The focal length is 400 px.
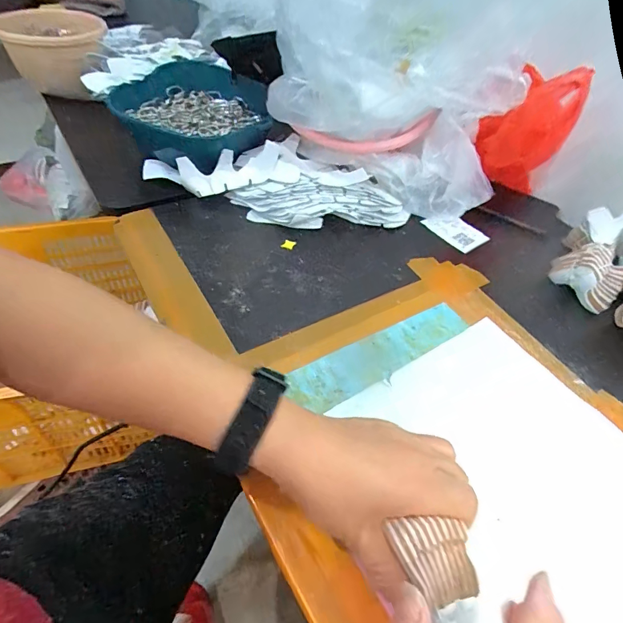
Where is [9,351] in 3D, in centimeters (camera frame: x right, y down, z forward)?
(-18.0, 2.4, 23.9)

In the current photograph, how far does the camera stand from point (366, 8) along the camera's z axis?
0.566 m

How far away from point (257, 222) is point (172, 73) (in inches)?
11.41

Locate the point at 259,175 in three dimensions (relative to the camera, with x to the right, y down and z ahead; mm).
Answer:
(-72, -189, 556)

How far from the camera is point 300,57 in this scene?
479mm

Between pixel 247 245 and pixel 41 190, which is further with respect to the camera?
pixel 41 190

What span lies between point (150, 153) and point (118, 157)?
57mm

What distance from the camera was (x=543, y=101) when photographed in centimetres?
48.4

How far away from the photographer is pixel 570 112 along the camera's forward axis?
485 mm

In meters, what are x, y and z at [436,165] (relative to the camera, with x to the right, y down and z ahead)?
(0.172, -0.200, 0.552)

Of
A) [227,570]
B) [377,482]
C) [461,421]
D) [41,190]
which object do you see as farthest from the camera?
[41,190]

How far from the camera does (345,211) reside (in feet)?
1.820

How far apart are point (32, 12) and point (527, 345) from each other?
920mm

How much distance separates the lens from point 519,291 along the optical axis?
0.527 m

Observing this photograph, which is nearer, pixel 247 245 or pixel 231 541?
pixel 247 245

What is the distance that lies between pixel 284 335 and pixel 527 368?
25.5 cm

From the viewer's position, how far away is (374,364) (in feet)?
1.325

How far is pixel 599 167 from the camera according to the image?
583mm

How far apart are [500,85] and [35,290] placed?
57.3 centimetres

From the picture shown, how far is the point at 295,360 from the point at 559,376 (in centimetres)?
27.6

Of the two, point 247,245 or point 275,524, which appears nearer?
point 275,524

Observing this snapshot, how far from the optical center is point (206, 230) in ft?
1.714

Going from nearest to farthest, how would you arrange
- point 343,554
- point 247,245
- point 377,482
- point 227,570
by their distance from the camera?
point 377,482, point 343,554, point 247,245, point 227,570
